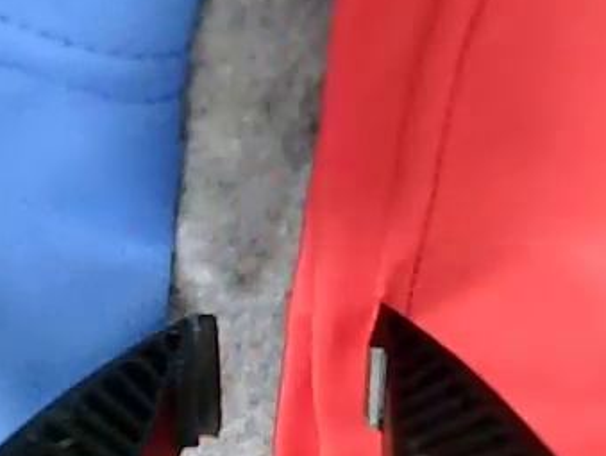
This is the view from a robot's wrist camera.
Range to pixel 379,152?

Around 12.6 cm.

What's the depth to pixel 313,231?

Around 13.2 cm.

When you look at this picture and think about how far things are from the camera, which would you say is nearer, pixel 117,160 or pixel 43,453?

Pixel 43,453.

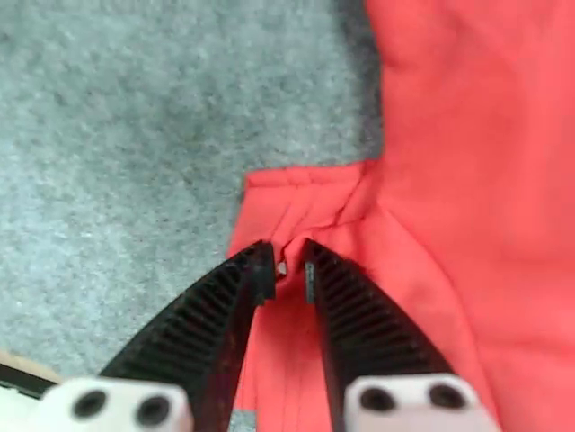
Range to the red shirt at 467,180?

Around 10.1 cm.

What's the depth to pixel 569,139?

Around 9.2 cm.

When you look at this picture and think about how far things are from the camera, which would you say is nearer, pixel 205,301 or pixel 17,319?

Pixel 205,301.

